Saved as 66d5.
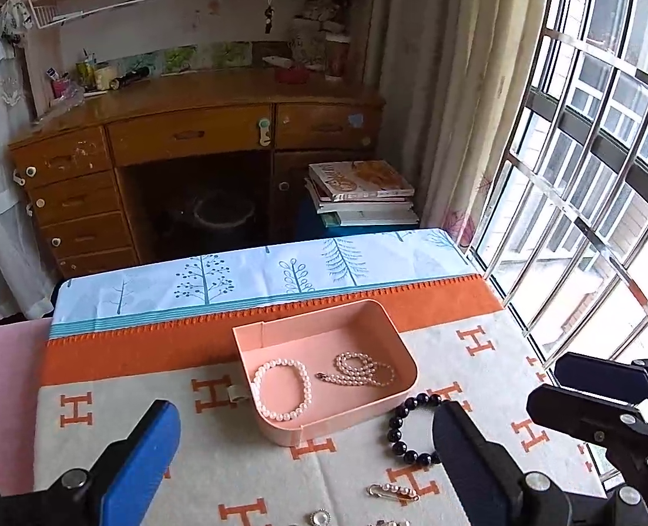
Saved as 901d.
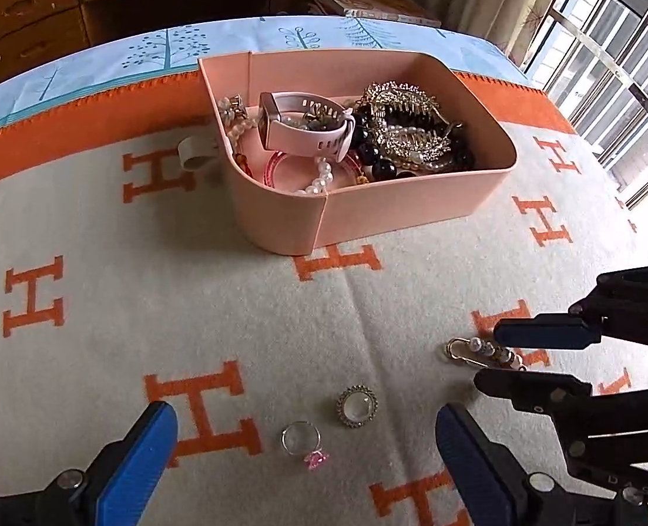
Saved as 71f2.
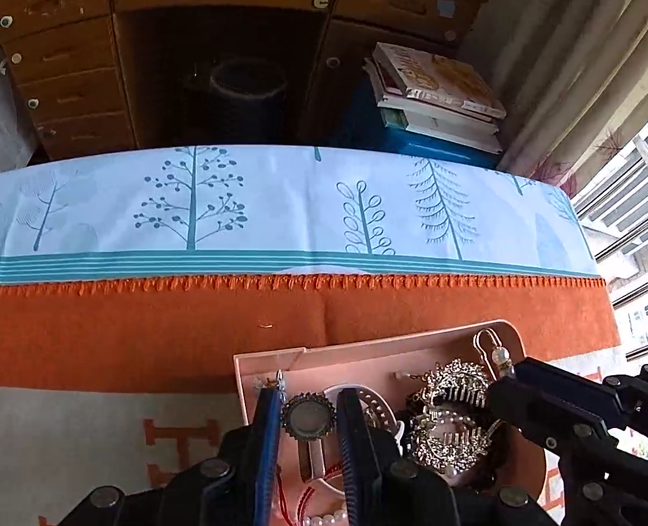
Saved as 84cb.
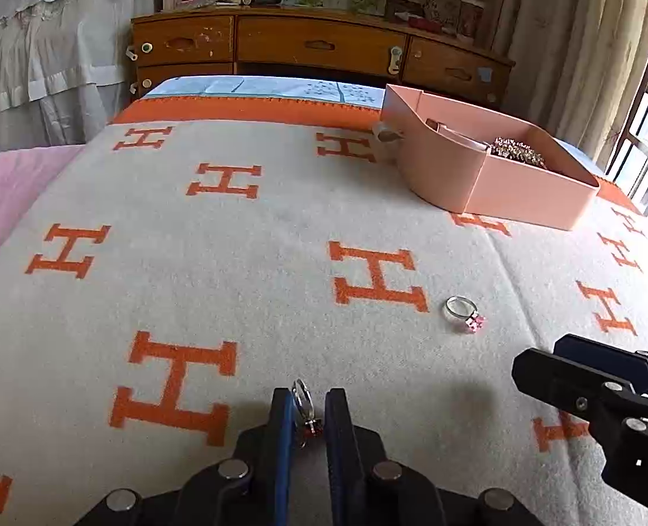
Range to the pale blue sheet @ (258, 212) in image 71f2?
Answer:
Approximately 26.2 cm.
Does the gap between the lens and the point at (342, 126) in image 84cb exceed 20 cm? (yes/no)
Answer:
Yes
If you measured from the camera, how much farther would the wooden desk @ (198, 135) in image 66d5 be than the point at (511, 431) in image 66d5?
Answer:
Just about 60.9 cm.
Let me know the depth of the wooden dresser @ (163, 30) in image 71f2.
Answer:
Estimated at 85.1 cm.
